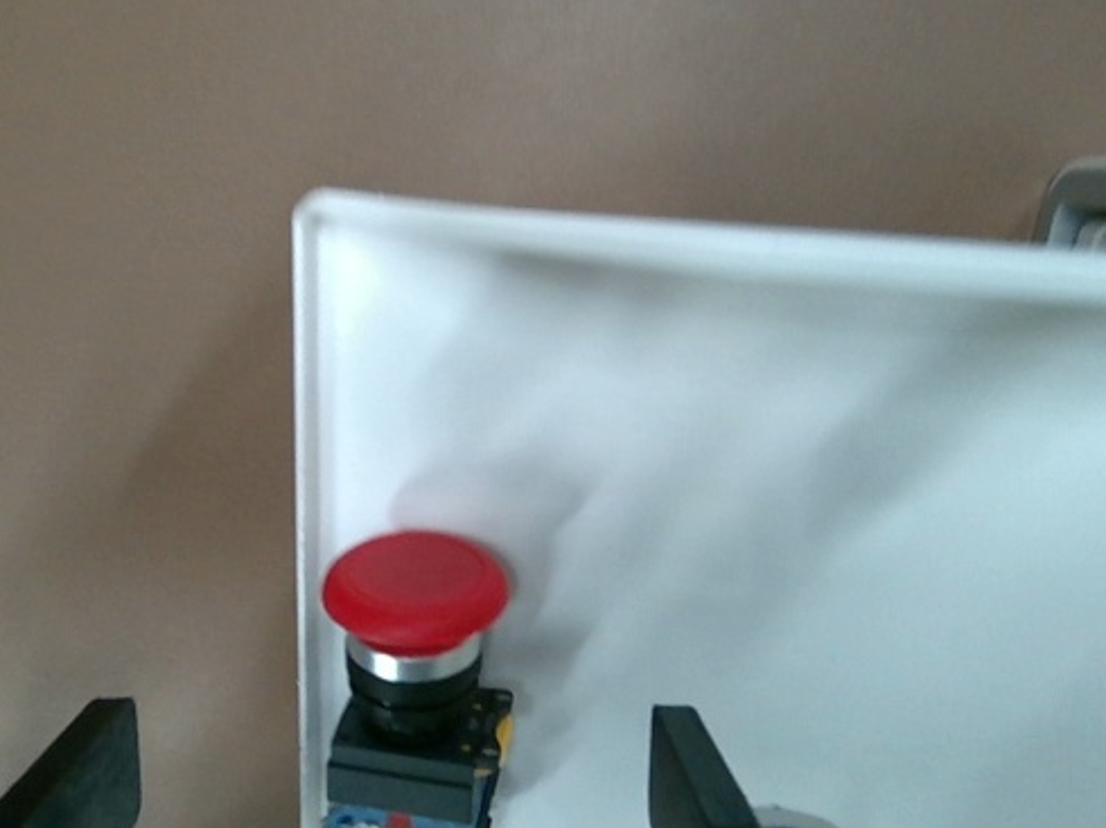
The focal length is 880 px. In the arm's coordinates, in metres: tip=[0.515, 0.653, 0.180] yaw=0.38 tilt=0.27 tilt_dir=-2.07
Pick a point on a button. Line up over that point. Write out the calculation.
Button: at (414, 711)
Going straight down, the gripper lands at: (428, 662)
Error right in the picture ≈ -0.004 m
Error up in the picture ≈ -0.015 m
Picture right, in the arm's axes = (cos(yaw), sin(yaw)) = (cos(0.38), sin(0.38)) = (0.929, 0.371)
Picture up, in the arm's axes = (-sin(yaw), cos(yaw)) = (-0.371, 0.929)
Move = error right * picture right + error up * picture up = -0.004 * (0.929, 0.371) + (-0.015) * (-0.371, 0.929) = (0.002, -0.015) m
Goal = tip + move = (0.515, 0.653) + (0.002, -0.015) = (0.517, 0.638) m
Length of the move = sqrt(0.002^2 + (-0.015)^2) = 0.015 m
Lined up before the move (within 0.02 m)? 0.015 < 0.02, so yes
